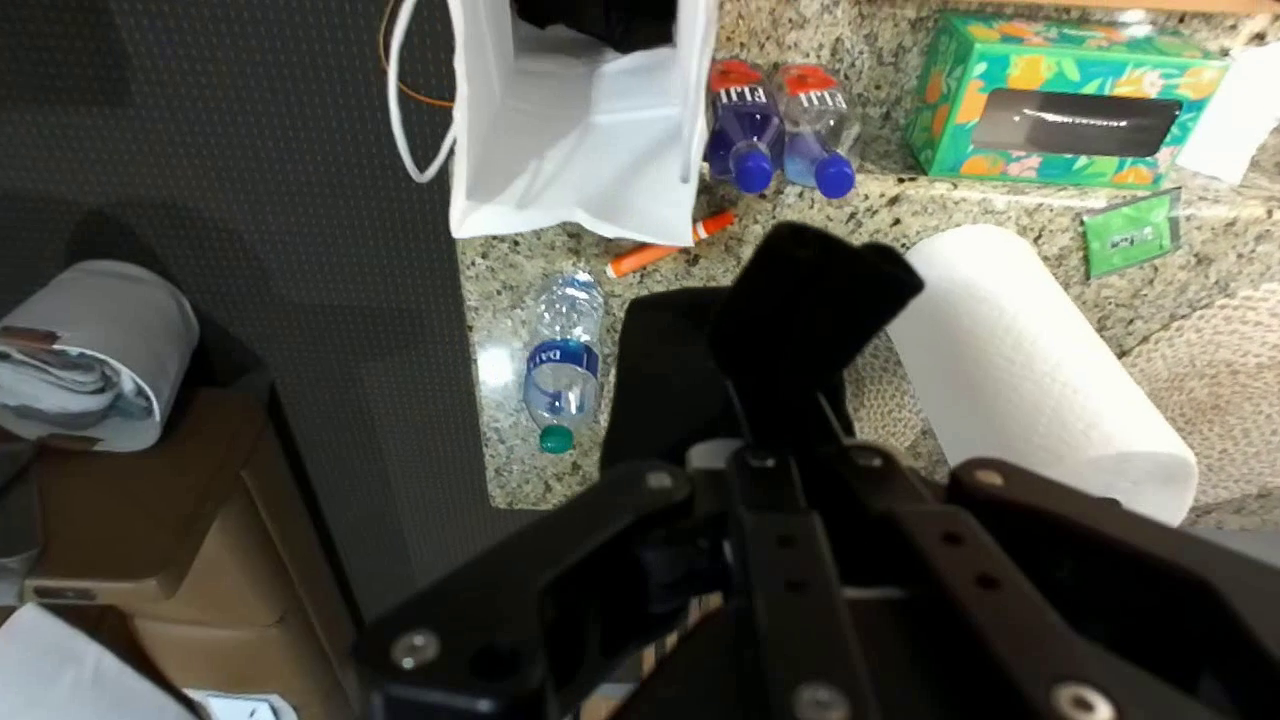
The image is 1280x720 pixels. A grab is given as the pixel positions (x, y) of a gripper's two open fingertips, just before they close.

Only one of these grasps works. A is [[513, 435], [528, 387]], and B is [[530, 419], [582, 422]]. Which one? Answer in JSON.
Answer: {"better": "B", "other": "misses"}

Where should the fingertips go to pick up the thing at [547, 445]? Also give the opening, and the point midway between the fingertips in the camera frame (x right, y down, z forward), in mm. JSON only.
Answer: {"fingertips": [[529, 410], [583, 429]], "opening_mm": 48, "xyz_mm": [-72, 48, 601]}

